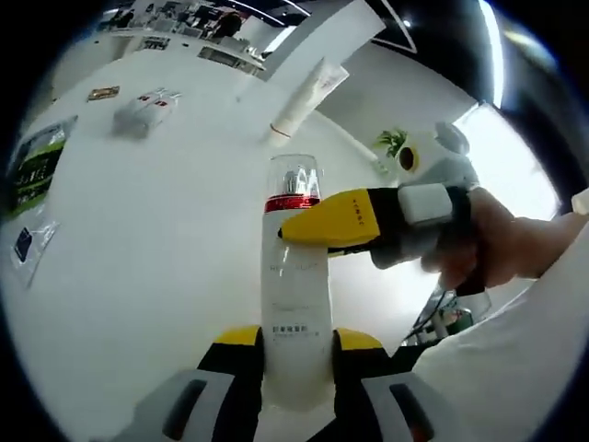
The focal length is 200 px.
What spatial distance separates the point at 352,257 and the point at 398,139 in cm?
97.3

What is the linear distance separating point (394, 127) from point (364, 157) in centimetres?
179.5

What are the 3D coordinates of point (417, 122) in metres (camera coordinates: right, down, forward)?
(1.530, -1.556, 1.873)

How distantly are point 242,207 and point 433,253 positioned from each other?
7.00 inches

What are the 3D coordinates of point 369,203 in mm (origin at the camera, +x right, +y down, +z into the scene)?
(34, -19, 92)

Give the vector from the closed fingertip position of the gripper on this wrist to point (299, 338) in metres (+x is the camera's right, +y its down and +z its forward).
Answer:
(0.002, -0.003, -0.038)

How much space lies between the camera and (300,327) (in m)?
0.089

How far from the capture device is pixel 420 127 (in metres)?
1.862

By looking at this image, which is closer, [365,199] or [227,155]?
[365,199]

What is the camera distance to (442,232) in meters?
0.100

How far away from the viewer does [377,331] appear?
8.41 inches

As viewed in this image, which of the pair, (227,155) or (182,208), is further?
(227,155)

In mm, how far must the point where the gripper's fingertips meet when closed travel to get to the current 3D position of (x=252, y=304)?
38

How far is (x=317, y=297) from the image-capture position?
0.306 feet

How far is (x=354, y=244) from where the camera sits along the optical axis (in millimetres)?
94

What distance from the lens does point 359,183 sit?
52.3 centimetres

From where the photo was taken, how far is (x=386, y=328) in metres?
0.228

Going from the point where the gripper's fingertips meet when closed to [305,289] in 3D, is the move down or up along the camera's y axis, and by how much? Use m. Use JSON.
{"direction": "up", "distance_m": 0.027}

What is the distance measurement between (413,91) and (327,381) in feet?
10.397

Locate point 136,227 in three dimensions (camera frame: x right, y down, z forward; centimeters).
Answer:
(-12.3, -1.0, 10.7)

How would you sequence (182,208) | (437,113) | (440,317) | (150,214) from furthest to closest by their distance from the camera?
(437,113), (440,317), (182,208), (150,214)

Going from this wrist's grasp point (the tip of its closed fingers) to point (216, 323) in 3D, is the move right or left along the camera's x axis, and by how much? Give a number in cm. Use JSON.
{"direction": "left", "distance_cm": 5.5}

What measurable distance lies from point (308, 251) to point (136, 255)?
118 millimetres

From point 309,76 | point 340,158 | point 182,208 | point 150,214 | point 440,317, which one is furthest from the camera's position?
point 440,317

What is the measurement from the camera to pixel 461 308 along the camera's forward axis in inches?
41.67

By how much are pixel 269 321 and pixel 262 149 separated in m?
0.272

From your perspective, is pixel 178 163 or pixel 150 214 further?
pixel 178 163
